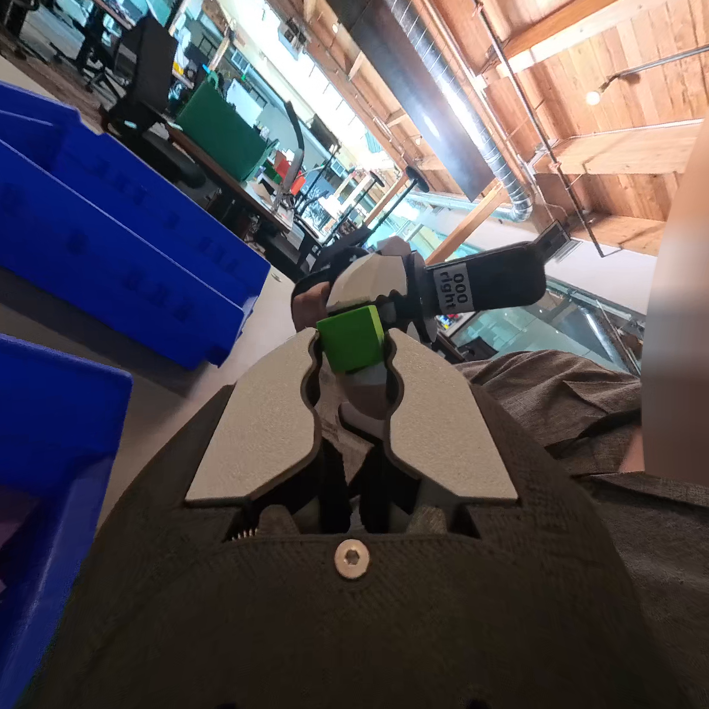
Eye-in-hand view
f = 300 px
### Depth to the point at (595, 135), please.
3175 mm

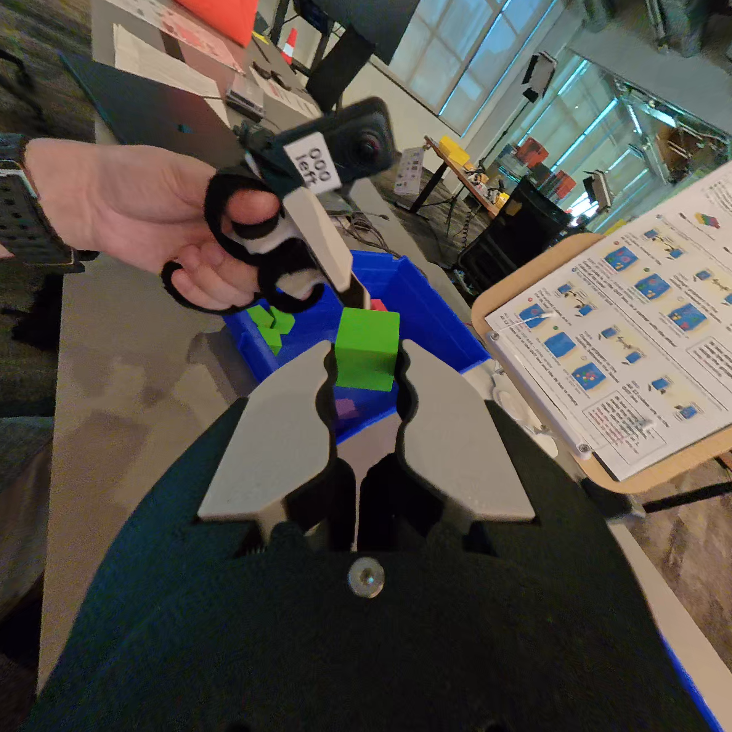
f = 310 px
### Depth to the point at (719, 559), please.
2440 mm

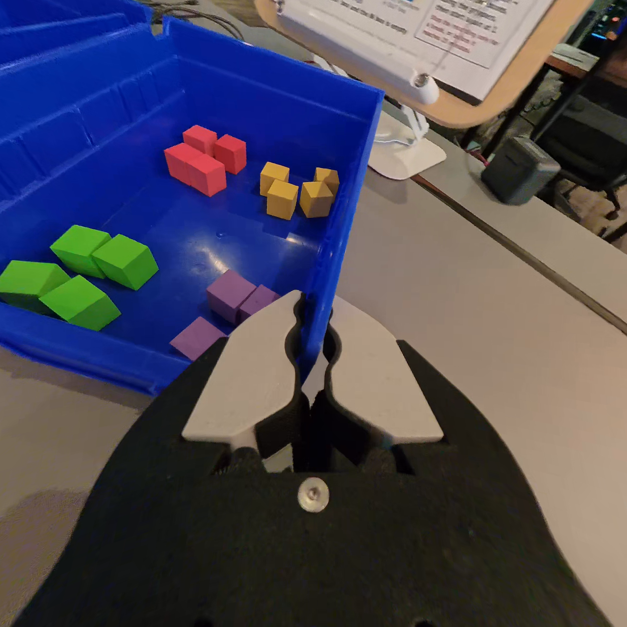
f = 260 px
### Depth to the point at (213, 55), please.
248 mm

